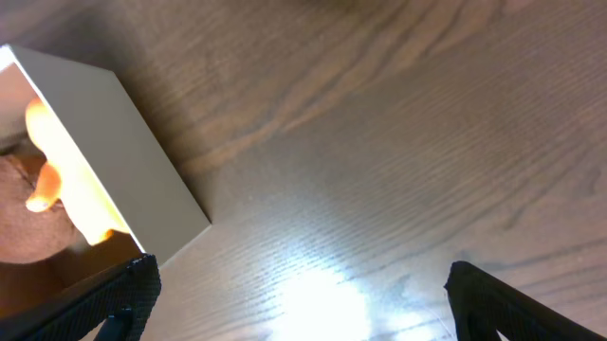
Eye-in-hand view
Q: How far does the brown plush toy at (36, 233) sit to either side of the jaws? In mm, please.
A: left: 232 millimetres
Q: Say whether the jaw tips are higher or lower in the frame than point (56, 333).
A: higher
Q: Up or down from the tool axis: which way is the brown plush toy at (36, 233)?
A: down
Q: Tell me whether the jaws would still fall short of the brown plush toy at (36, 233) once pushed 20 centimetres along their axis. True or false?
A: false
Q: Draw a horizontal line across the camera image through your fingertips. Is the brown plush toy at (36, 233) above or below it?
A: above
